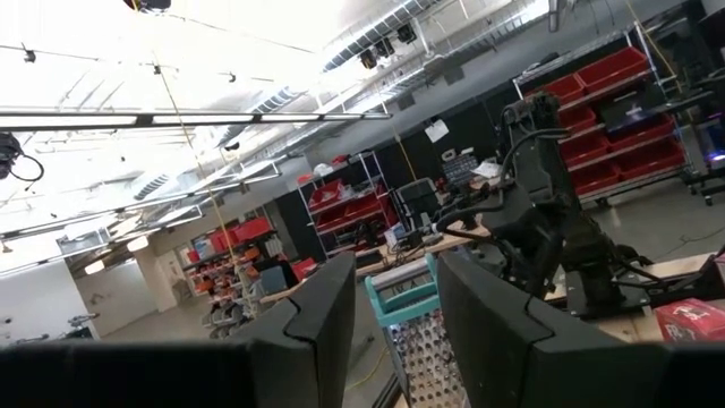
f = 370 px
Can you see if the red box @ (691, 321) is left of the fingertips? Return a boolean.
false
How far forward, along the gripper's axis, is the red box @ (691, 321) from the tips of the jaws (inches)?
Close to 8.1 in.
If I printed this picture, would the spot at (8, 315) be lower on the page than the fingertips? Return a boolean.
True.
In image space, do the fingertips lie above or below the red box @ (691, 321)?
The fingertips appear above the red box @ (691, 321) in the photo.
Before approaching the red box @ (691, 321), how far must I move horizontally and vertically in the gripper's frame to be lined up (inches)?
You'd move 12.3 in to the right and 6.9 in down.
